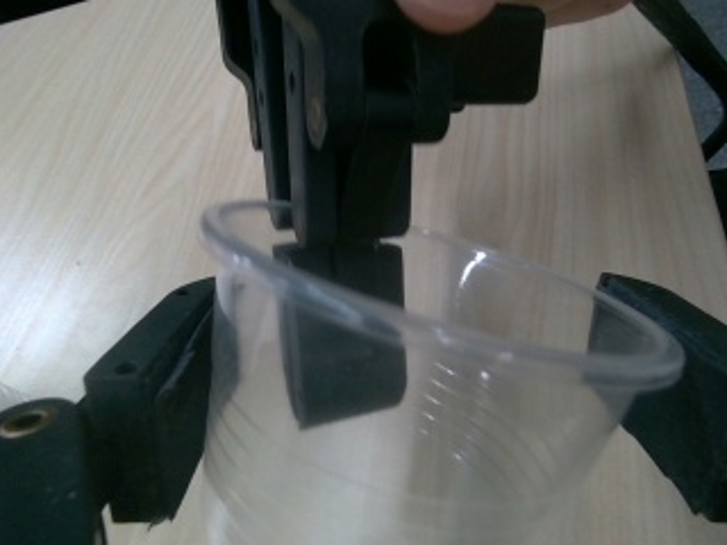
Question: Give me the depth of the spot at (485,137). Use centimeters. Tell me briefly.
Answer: Seen from the camera, the spot at (485,137) lies at a depth of 21.6 cm.

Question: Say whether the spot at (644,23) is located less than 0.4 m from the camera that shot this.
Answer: Yes.

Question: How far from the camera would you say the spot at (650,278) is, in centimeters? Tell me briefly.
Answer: The spot at (650,278) lies at roughly 16.1 cm from the camera.

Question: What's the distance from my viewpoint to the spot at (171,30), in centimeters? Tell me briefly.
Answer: The depth of the spot at (171,30) is 36.9 cm.

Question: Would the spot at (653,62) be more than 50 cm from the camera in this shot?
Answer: No.

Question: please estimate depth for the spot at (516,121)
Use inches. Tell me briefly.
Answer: In camera coordinates, the spot at (516,121) has a depth of 8.5 in.

